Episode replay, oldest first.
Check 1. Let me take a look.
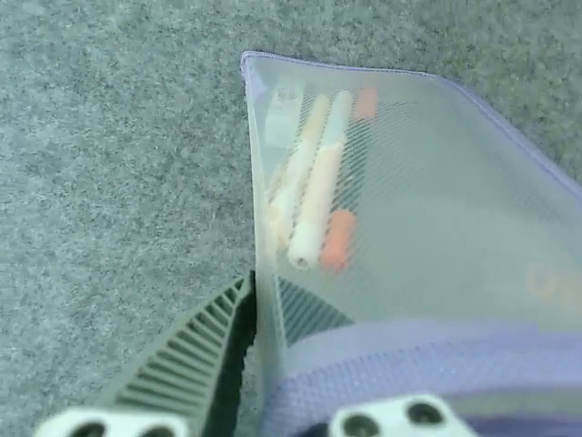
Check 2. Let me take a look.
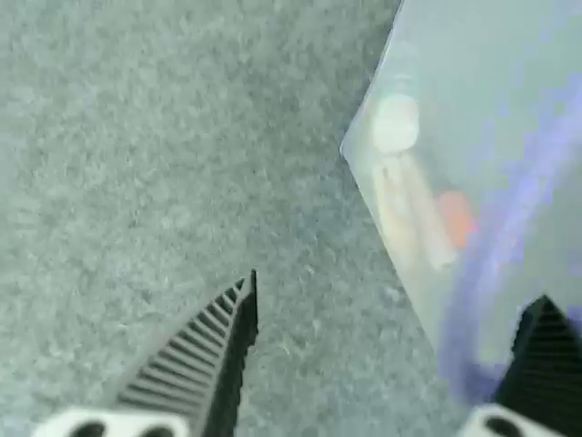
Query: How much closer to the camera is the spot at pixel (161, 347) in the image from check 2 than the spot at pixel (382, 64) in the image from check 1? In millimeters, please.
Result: 160 mm
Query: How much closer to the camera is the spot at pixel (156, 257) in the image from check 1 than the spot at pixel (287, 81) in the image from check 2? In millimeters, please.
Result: 44 mm
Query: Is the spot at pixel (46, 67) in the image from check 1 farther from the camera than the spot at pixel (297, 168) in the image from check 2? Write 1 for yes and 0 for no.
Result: 0
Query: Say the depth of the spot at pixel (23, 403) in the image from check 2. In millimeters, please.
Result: about 252 mm
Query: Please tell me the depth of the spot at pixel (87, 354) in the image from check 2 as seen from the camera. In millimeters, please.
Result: about 258 mm
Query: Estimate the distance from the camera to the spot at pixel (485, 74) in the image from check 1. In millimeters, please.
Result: about 263 mm
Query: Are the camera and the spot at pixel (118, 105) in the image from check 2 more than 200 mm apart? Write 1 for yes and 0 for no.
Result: 1
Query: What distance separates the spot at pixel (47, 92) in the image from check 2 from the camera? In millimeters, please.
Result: about 286 mm
